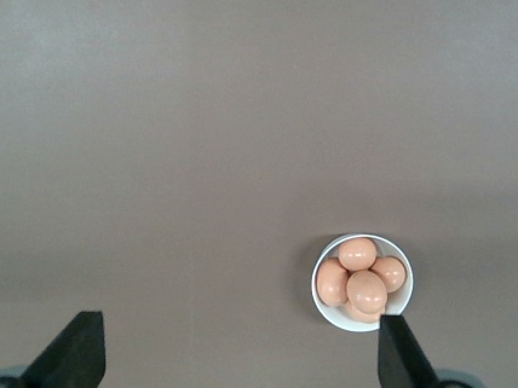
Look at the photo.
Along the viewing direction, how far away is the white bowl at 398,300? (in centimetres) Roughly is fine. Leave out the unit.
55
Along the viewing direction, how far away is the orange-brown egg at 331,276? (in centimetres) Roughly is fine. Leave out the unit.
54
How far must I translate sideways so my jaws align with the orange-brown egg at 331,276? (in centimetres) Roughly is fine. Leave out the unit. Use signs: + is right.
+8
Estimate how far the white bowl at 398,300 sits to the left or right of the gripper tips. (in centimetres) Roughly is fine. Leave out the unit. Count right as positive.
+16
